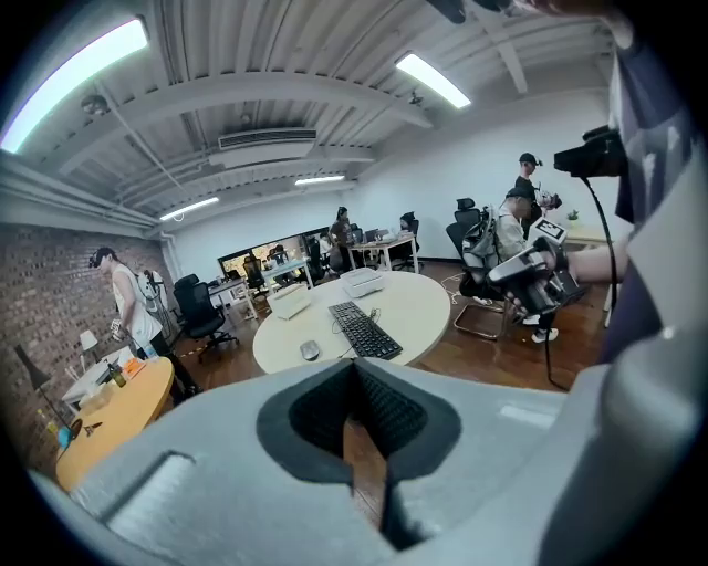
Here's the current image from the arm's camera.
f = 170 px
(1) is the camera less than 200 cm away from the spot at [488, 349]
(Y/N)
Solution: Y
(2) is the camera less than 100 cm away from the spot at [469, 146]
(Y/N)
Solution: N
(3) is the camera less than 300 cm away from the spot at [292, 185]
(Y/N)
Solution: N
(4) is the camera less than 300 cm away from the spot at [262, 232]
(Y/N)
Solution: N
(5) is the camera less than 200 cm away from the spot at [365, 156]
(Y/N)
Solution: N
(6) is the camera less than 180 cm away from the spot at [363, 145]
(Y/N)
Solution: N
